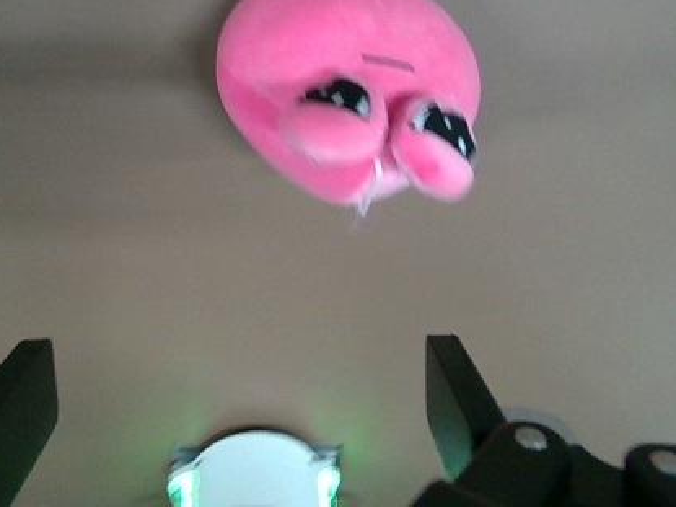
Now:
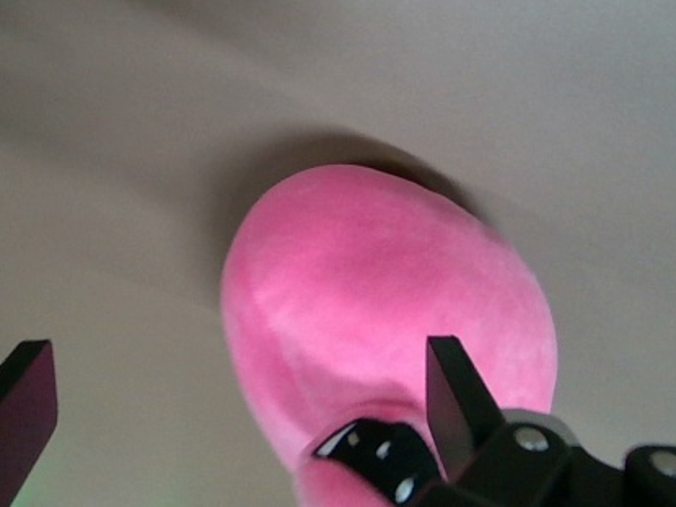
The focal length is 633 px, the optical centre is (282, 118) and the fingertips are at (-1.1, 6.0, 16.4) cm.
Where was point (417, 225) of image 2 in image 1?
out of view
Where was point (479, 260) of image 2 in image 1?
out of view
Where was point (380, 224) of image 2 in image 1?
out of view
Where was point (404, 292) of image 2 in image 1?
[312, 15]
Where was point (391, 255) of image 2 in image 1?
[298, 2]
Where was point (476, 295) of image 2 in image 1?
[364, 1]
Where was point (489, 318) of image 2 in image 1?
[378, 11]
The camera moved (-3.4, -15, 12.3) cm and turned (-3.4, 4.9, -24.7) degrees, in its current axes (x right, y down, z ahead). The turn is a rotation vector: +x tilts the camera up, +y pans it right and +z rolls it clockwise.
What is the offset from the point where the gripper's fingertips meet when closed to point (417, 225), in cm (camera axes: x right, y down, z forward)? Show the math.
Match in image 1: out of view, so can't triangulate
Depth by eye ≈ 28.2 cm
Right of the camera = (x − centre x) × depth / focal length = (417 − 282) × 28.2 / 633 = 6.0 cm
Down from the camera = (y − centre y) × depth / focal length = (225 − 118) × 28.2 / 633 = 4.8 cm
From the fingertips = (right, down, depth) − fingertips = (6.0, 4.8, 28.2) − (-1.1, 6.0, 16.4) = (7.1, -1.2, 11.8) cm
Between the fingers? no
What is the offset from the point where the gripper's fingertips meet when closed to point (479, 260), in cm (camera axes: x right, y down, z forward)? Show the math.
Match in image 1: out of view, so can't triangulate
Depth by eye ≈ 27.7 cm
Right of the camera = (x − centre x) × depth / focal length = (479 − 282) × 27.7 / 633 = 8.6 cm
Down from the camera = (y − centre y) × depth / focal length = (260 − 118) × 27.7 / 633 = 6.2 cm
From the fingertips = (right, down, depth) − fingertips = (8.6, 6.2, 27.7) − (-1.1, 6.0, 16.4) = (9.7, 0.2, 11.3) cm
Between the fingers? no
